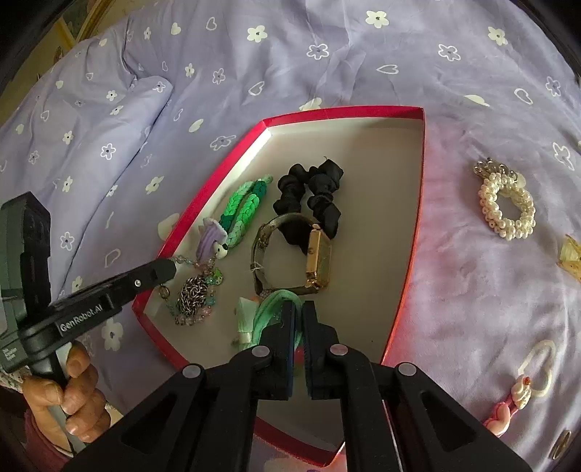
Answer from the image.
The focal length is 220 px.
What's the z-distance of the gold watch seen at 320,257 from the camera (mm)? 135 mm
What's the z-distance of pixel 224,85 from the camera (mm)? 381 mm
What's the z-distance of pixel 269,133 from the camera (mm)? 279 mm
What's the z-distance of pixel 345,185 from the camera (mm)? 182 mm
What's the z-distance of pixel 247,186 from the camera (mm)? 216 mm
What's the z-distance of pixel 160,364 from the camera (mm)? 134 mm
